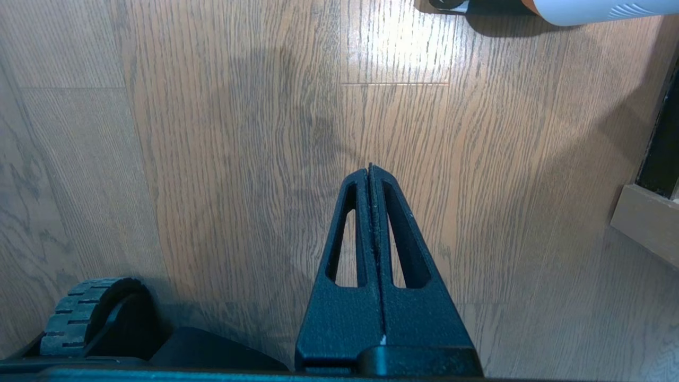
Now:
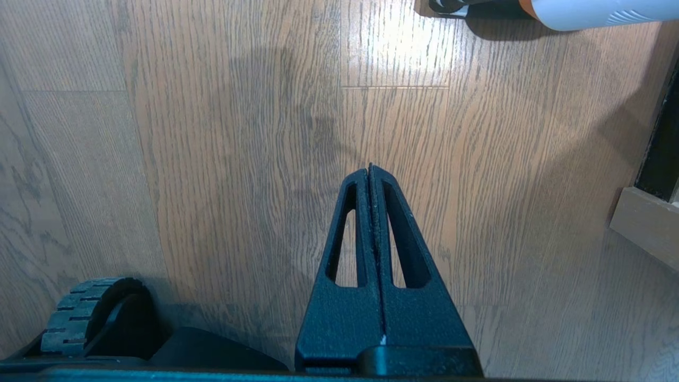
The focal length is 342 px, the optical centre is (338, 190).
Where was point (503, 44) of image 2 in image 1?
[503, 41]
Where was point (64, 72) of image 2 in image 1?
[62, 69]
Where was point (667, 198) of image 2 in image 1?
[668, 195]
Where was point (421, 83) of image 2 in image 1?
[421, 79]
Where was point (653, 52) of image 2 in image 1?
[654, 49]
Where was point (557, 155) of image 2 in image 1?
[558, 152]
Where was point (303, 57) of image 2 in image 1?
[302, 54]
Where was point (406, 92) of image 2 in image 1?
[406, 88]
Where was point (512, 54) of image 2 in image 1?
[512, 50]
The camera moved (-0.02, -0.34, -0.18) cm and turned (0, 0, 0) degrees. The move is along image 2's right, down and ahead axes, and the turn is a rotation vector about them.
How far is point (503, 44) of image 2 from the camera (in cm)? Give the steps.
In image 1: (503, 41)
Lens distortion: small
With the camera's turn undone = (503, 41) rotated by (0, 0, 0) degrees = (503, 41)
Shift in y = 41 - 44 = -3 px, too small to triangulate
Depth by eye ≈ 38.5 cm
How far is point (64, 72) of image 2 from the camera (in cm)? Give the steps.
In image 1: (62, 69)
Lens distortion: small
With the camera's turn undone = (62, 69) rotated by (0, 0, 0) degrees = (62, 69)
Shift in y = 69 - 72 = -3 px, too small to triangulate
Depth by eye ≈ 39.4 cm
